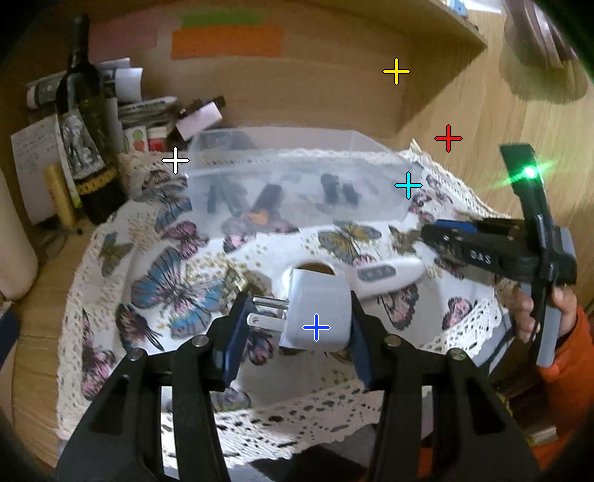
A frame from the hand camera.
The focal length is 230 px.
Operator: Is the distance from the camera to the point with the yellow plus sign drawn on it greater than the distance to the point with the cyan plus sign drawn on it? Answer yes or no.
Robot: yes
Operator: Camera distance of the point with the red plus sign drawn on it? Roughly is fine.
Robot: Maybe 37 centimeters.
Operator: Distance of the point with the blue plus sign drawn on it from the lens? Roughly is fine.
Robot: It's 9 centimeters away.
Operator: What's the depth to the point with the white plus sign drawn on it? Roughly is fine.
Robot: Approximately 29 centimeters.
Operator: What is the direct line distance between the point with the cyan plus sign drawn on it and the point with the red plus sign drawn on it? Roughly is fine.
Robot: Roughly 27 centimeters.
